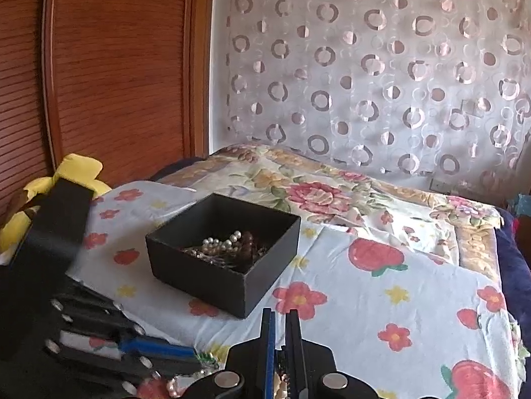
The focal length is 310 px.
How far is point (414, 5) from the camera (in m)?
1.37
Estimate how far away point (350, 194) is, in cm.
124.8
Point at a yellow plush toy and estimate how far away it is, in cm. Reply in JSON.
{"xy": [82, 170], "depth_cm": 67.1}
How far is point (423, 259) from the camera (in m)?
0.39
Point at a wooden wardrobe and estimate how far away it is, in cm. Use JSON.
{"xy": [48, 52], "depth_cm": 58.0}
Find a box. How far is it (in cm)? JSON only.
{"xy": [219, 215], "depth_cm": 40.1}
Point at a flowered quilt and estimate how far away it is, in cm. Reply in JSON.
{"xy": [433, 328], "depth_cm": 29.0}
